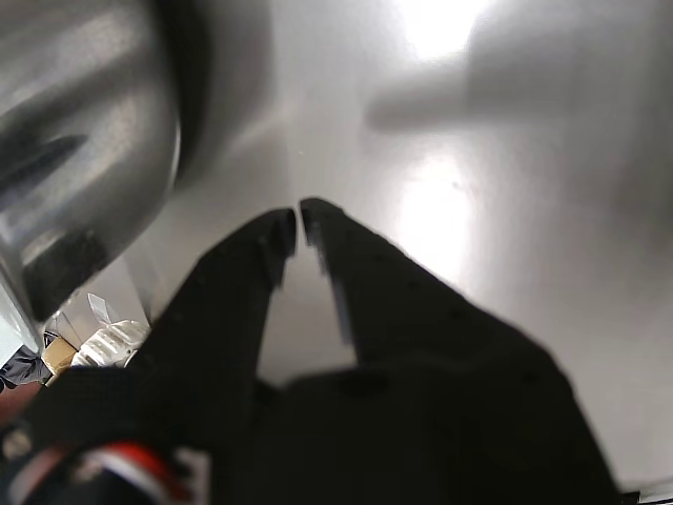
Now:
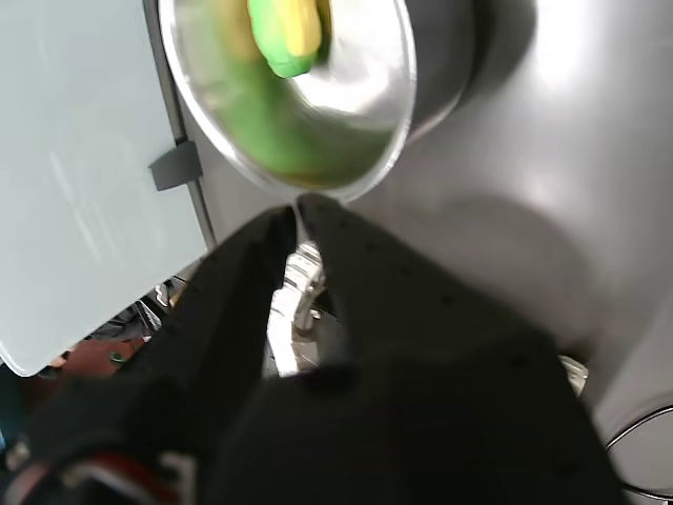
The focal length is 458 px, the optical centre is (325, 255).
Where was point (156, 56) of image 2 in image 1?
out of view
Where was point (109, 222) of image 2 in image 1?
out of view
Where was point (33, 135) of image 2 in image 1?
out of view
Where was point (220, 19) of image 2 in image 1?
out of view
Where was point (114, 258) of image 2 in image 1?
out of view
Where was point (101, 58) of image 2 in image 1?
out of view
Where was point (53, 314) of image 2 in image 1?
out of view
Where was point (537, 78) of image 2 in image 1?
[282, 122]
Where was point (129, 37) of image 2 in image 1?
out of view
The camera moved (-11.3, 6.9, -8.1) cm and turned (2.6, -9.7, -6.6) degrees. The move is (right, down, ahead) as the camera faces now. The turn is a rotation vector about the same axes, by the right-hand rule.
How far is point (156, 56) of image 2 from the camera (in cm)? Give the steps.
In image 1: out of view, so can't triangulate
Depth ≈ 48.9 cm
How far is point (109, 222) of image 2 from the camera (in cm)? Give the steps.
In image 1: out of view, so can't triangulate
Depth ≈ 52.2 cm
